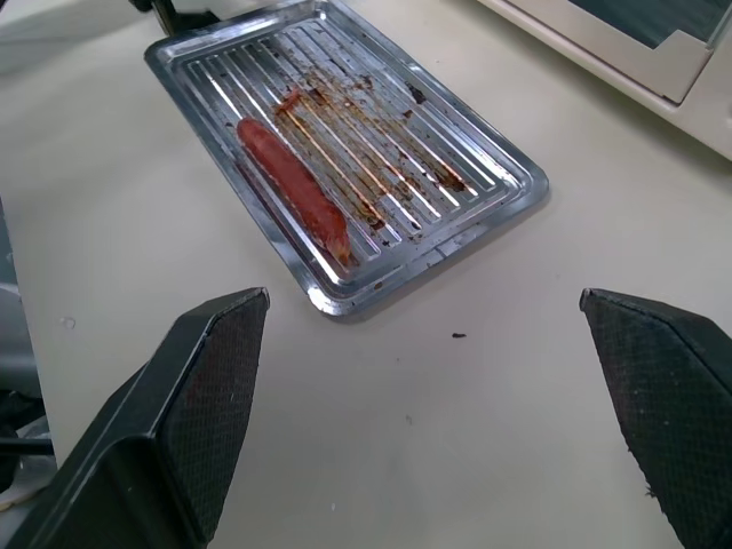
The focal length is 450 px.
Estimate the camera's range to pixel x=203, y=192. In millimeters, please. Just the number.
241
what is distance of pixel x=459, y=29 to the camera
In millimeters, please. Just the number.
319
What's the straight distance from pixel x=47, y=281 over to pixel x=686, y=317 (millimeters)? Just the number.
252
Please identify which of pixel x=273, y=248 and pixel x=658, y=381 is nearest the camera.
pixel x=658, y=381
